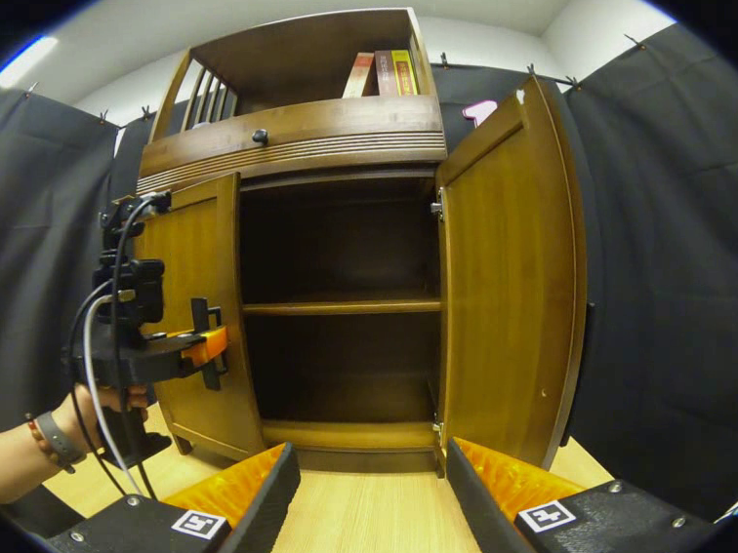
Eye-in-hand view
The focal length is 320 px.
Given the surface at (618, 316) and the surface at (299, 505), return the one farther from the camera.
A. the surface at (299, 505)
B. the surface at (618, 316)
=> B
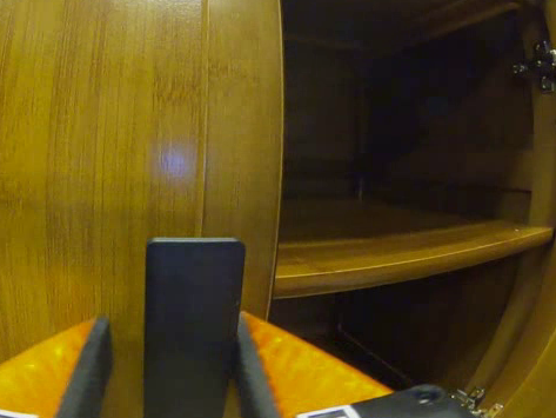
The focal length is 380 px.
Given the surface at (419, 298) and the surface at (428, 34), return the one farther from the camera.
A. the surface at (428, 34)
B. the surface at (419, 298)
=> B
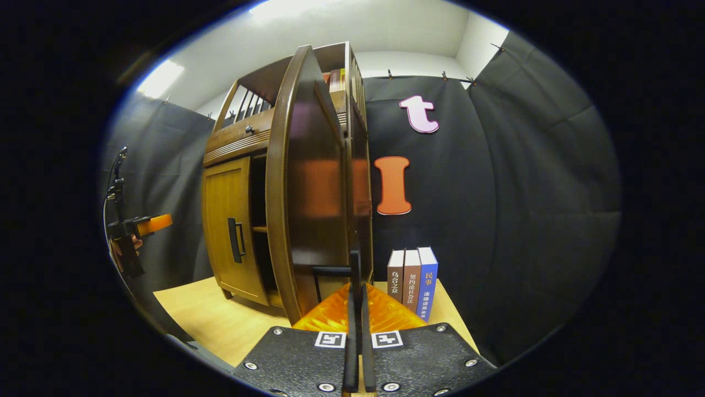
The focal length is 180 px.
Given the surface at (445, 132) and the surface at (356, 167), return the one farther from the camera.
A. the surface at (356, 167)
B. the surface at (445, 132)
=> B
